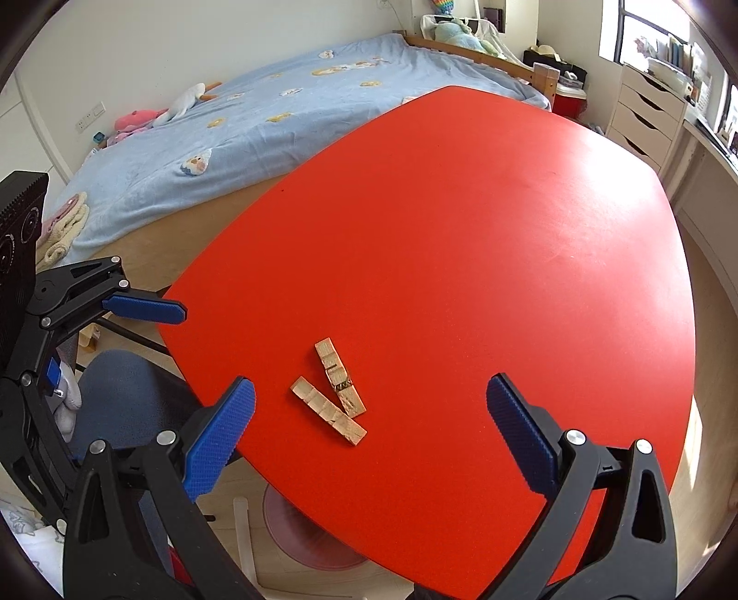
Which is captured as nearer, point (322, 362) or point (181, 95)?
point (322, 362)

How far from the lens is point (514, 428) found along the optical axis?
3.27 inches

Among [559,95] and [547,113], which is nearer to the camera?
[547,113]

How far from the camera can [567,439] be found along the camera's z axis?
0.062m

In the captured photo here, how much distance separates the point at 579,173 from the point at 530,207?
153mm

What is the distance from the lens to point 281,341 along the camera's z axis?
0.675 feet

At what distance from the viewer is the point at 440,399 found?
17.2 cm

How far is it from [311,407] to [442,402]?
8.4cm

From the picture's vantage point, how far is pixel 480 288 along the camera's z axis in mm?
213

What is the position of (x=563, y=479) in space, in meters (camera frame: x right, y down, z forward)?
(0.050, 0.046, 0.049)

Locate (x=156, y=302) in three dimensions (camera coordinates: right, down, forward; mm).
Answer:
(-130, 2, 139)

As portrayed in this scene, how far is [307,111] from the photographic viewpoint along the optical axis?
54.8 cm

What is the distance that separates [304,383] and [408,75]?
3.368 ft

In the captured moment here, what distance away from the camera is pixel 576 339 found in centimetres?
17.8

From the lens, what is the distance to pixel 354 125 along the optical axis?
1.811ft

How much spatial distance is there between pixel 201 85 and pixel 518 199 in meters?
1.613

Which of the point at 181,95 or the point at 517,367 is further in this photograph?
the point at 181,95
